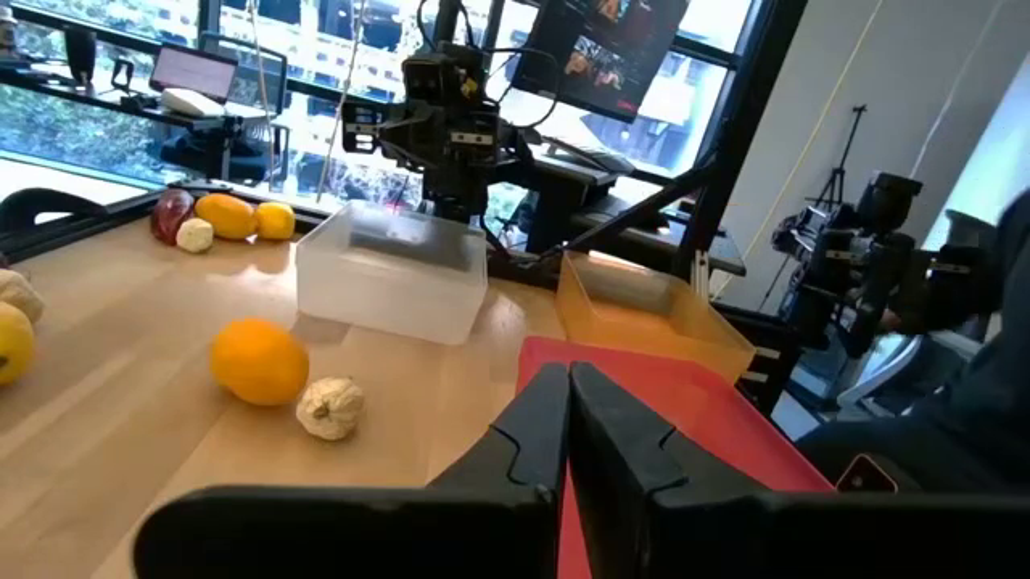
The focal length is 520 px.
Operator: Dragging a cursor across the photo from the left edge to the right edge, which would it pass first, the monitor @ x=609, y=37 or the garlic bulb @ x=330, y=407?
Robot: The garlic bulb.
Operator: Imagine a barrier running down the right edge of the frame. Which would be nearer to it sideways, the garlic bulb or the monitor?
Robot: The monitor.
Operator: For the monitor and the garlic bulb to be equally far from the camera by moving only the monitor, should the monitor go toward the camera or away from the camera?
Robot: Toward the camera.
